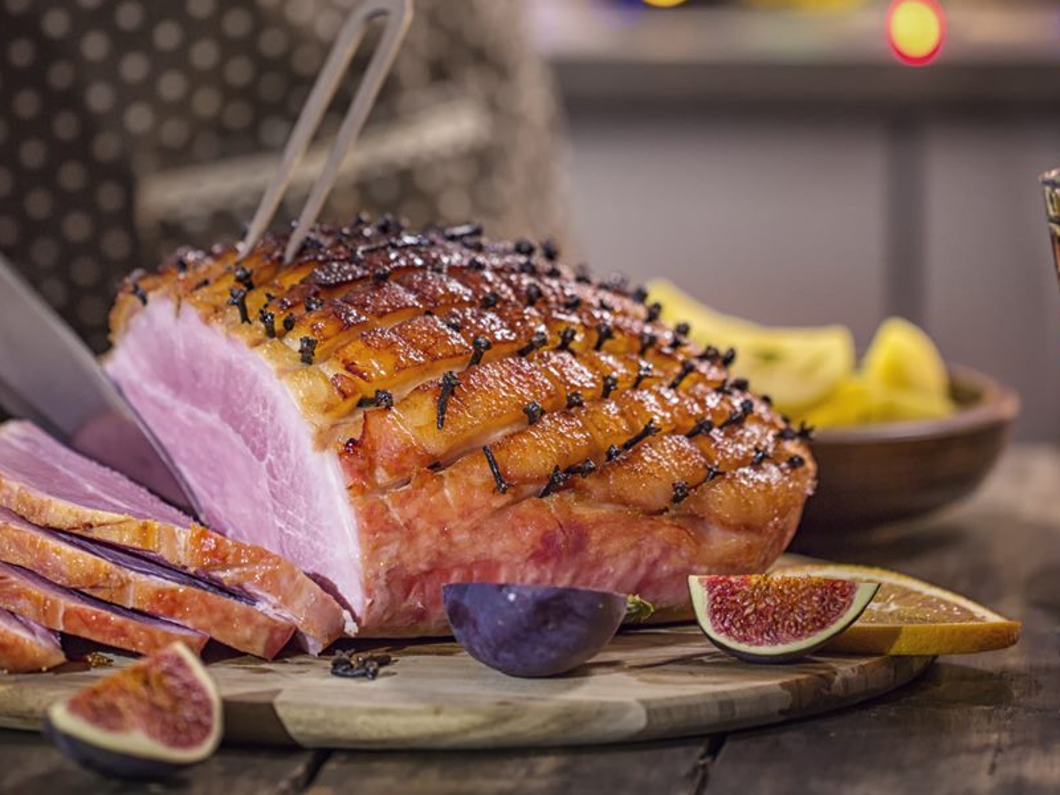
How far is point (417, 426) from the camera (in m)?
1.272
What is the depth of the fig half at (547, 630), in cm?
121.0
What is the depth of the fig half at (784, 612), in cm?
123.7
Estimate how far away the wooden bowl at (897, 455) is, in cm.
139.6
